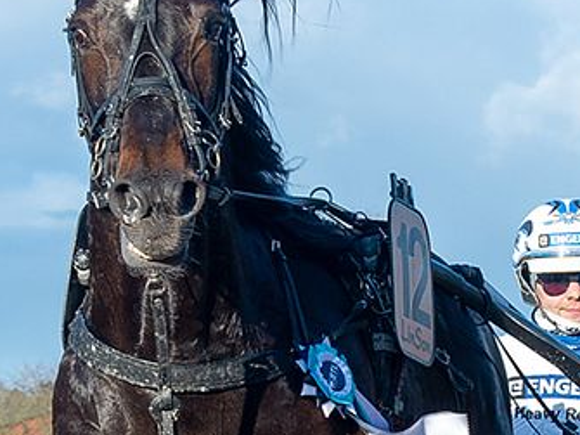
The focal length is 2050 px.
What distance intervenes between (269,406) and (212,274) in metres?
0.34

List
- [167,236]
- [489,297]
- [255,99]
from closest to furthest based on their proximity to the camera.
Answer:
[167,236] → [255,99] → [489,297]

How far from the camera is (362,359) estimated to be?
5332 mm

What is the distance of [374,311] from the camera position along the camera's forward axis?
554 cm

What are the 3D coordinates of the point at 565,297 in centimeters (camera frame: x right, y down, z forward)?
(96, 28, 717)

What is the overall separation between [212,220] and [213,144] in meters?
0.36

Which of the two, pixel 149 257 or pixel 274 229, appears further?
pixel 274 229

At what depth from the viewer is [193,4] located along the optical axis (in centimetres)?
463

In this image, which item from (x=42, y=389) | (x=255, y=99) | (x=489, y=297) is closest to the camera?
(x=255, y=99)

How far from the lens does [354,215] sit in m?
5.97

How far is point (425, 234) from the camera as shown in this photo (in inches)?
230

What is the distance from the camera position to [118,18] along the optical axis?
4.58m

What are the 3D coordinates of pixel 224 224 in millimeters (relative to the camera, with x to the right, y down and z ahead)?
(-155, 16, 4828)

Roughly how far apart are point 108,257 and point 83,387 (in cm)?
35

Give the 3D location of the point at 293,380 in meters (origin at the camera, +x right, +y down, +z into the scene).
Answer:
(0.01, 0.39, 4.93)

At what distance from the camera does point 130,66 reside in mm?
4484

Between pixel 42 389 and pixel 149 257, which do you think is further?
pixel 42 389

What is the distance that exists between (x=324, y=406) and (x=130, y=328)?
502 millimetres

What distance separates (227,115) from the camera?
4.65 meters

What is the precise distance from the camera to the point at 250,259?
16.5 feet

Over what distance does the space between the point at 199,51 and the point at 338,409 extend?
956mm

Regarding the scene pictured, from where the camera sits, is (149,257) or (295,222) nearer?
(149,257)

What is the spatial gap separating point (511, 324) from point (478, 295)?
0.15 meters
